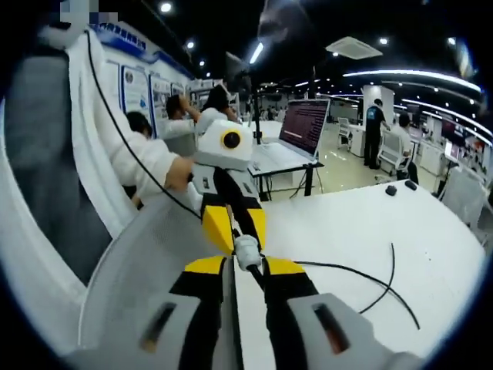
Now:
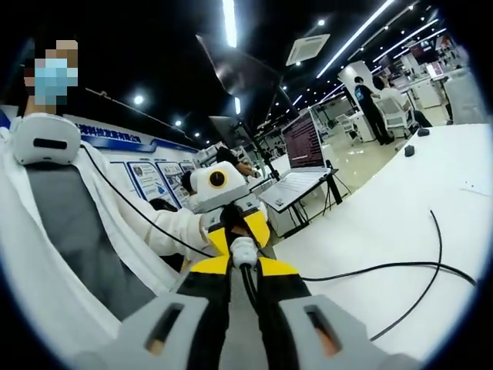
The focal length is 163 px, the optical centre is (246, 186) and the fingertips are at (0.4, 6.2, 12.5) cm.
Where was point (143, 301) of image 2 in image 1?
[96, 241]
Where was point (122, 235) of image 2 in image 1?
[89, 150]
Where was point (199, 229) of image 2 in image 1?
[169, 169]
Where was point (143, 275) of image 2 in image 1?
[100, 206]
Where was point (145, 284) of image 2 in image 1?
[101, 217]
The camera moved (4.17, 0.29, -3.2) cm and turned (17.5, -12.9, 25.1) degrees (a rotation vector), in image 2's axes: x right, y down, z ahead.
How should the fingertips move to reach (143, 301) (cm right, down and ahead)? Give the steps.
Match in image 1: (96, 241)
Lens distortion: too large to triangulate
Depth by eye ~ 16.3 cm
Right of the camera ~ -15.6 cm
Down from the camera ~ 17.5 cm
Offset = (right, down, depth) - fingertips = (-15.6, 17.5, 16.3) - (0.4, 6.2, 12.5) = (-16.0, 11.3, 3.8) cm
Is that point where the fingertips would close? no
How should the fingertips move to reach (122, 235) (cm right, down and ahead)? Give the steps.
Match in image 1: (89, 150)
Lens distortion: too large to triangulate
Depth by eye ~ 21.9 cm
Right of the camera ~ -22.0 cm
Down from the camera ~ 8.7 cm
Offset = (right, down, depth) - fingertips = (-22.0, 8.7, 21.9) - (0.4, 6.2, 12.5) = (-22.4, 2.5, 9.4) cm
Is that point where the fingertips would close? no
